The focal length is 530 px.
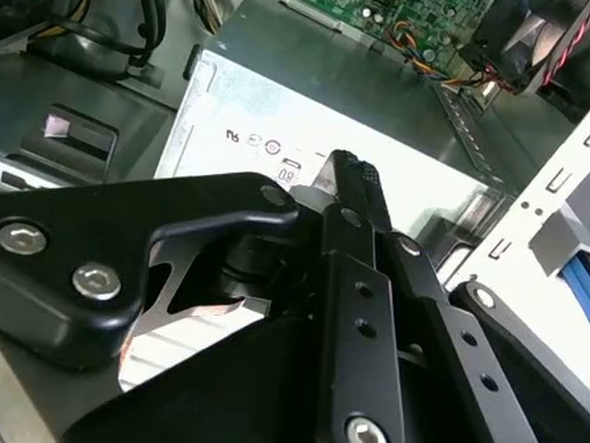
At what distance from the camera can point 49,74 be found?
0.335m

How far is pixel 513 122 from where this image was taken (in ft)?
0.875

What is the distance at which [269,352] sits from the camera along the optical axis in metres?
0.081

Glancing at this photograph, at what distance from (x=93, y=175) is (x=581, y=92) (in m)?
0.204

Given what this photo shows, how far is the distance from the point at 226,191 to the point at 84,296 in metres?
0.043

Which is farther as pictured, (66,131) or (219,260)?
(66,131)

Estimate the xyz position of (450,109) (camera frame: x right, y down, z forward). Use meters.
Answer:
(0.090, -0.065, 0.302)

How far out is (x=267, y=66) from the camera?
21.4cm

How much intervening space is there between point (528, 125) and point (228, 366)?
22.2 centimetres

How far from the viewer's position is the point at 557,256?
385 mm

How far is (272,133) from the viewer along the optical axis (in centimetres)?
21.6

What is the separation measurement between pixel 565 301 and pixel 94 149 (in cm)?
41.0

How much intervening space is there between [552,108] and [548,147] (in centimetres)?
3.3

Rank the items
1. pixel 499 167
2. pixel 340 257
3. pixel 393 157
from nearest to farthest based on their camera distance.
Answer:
pixel 340 257 < pixel 393 157 < pixel 499 167

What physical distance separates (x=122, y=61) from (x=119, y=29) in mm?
20

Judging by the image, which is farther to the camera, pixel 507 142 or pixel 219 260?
pixel 507 142

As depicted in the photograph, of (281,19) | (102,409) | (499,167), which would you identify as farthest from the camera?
(281,19)

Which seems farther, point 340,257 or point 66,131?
point 66,131

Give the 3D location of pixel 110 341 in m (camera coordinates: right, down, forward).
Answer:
(-0.026, 0.017, 0.073)

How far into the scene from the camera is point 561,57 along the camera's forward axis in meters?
0.187

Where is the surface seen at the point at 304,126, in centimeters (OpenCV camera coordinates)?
(0.4, -3.9, 21.4)

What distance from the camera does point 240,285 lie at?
0.367ft

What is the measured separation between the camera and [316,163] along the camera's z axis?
22.2cm
